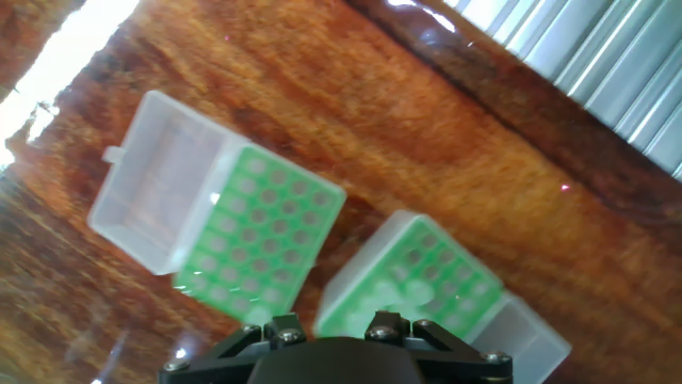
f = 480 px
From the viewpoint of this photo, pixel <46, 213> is 0.492 m away.
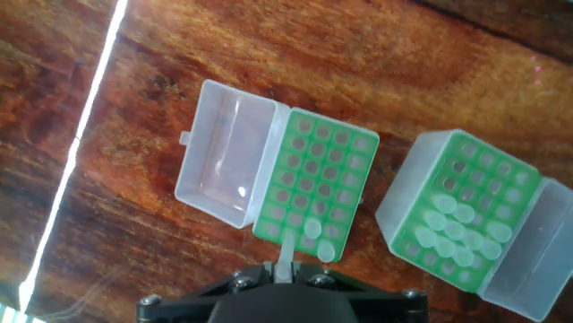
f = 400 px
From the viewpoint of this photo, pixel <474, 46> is 0.469 m away.
